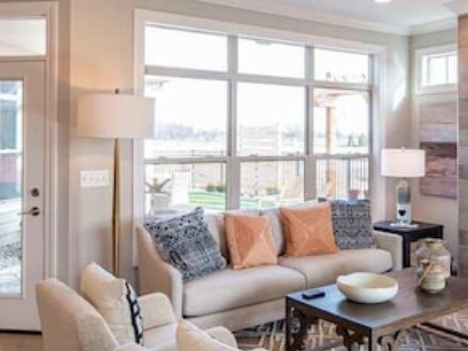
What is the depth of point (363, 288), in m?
3.539
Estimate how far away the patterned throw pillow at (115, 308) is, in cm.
248.2
